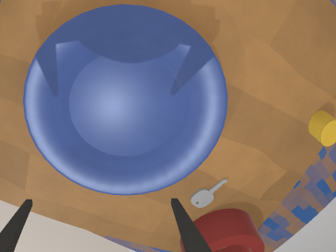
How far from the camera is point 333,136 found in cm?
26.4

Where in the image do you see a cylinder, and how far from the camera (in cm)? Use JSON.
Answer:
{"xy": [325, 128], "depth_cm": 25.6}

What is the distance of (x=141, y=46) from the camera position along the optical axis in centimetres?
21.3

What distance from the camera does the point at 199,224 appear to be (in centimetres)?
31.4

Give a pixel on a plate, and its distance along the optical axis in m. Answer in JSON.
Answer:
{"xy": [125, 99], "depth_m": 0.235}

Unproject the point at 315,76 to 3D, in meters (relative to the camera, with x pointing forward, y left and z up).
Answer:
(0.259, -0.172, 0.058)

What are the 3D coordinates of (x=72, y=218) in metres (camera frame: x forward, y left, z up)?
(0.296, 0.121, -0.120)

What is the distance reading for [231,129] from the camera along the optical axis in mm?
272

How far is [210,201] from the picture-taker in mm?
308

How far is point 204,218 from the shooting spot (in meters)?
0.317

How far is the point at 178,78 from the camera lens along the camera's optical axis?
0.764ft

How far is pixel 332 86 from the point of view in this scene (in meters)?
0.268

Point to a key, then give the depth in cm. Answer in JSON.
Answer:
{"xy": [205, 195], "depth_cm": 30.3}
